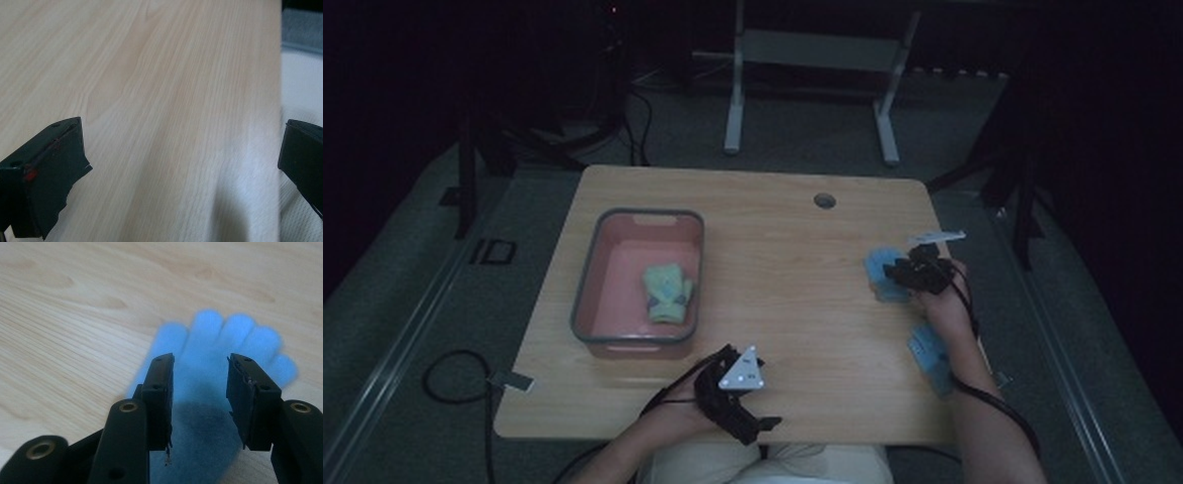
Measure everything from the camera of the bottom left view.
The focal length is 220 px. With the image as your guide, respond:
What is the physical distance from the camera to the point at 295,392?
0.13 metres

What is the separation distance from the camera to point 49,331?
0.512ft

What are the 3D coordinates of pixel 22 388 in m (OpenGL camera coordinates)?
(-0.083, -0.015, -0.138)

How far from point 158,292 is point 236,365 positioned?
10.2cm

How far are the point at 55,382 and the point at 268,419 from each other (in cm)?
12.1

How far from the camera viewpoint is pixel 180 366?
5.02 inches

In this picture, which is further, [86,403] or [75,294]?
[75,294]

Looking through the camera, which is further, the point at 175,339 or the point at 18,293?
the point at 18,293

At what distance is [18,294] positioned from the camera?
17.3 cm

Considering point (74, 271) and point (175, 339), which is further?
point (74, 271)

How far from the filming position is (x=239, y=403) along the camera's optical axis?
0.08 m

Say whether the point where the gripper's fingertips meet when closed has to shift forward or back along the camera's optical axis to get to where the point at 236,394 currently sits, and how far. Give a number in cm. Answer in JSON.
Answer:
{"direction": "back", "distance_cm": 2.5}

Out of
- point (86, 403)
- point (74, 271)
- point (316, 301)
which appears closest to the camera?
point (86, 403)

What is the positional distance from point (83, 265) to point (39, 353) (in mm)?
83

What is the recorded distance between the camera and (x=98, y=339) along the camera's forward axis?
0.495ft

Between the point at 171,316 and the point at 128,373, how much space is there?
0.169 feet

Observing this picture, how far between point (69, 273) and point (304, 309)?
0.601ft

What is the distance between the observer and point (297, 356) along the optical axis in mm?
137

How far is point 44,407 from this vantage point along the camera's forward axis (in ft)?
0.43

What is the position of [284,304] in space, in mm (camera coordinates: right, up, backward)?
(91, 44, -156)

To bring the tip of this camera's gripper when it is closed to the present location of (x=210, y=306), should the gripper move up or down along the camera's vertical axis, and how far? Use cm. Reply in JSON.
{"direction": "up", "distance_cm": 4.7}

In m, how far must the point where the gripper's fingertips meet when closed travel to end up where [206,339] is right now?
0.04

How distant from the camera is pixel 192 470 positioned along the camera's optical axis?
10.8cm

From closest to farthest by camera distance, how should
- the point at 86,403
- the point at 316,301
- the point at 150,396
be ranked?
the point at 150,396 < the point at 86,403 < the point at 316,301

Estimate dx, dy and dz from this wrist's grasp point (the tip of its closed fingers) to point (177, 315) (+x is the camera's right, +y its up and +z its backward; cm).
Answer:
(-0.7, 4.1, -4.5)

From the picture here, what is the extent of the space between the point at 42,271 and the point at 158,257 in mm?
94

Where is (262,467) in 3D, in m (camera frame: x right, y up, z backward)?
(0.053, -0.054, -0.109)
